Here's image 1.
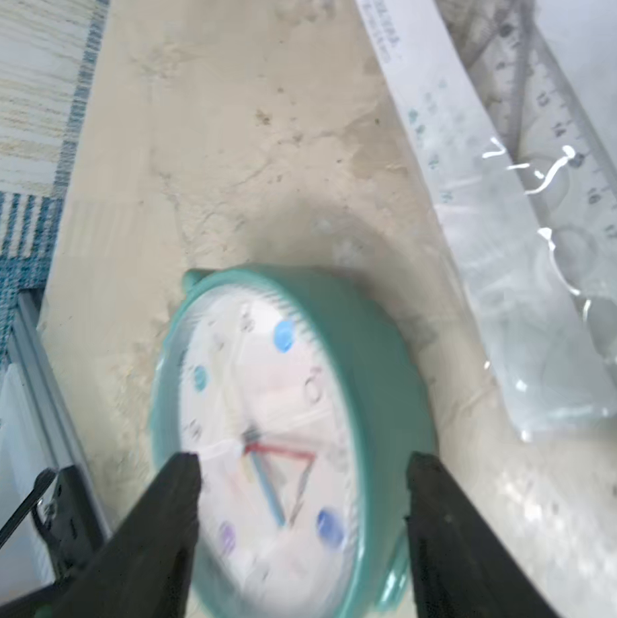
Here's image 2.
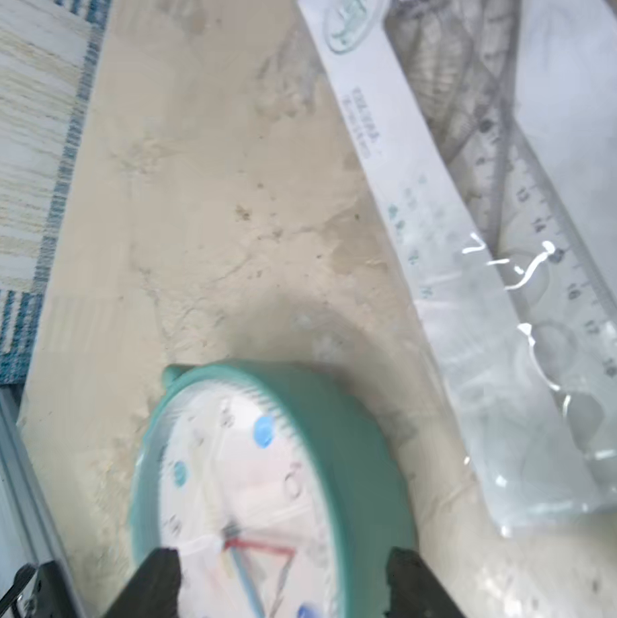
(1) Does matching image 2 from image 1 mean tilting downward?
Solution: no
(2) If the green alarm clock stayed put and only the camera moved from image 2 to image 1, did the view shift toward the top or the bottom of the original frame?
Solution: the bottom
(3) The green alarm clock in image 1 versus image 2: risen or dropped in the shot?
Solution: risen
